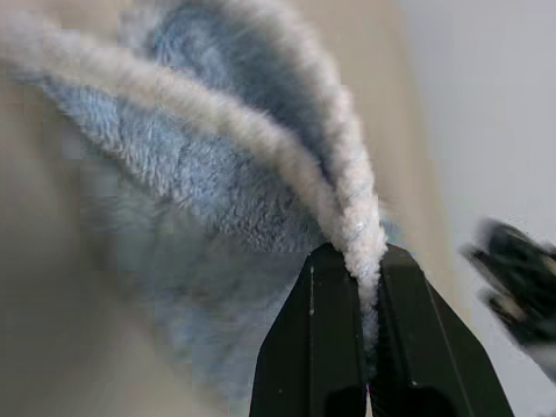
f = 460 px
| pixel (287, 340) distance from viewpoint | 7 cm |
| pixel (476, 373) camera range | 6 cm |
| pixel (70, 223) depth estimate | 13 cm |
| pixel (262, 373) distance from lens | 6 cm |
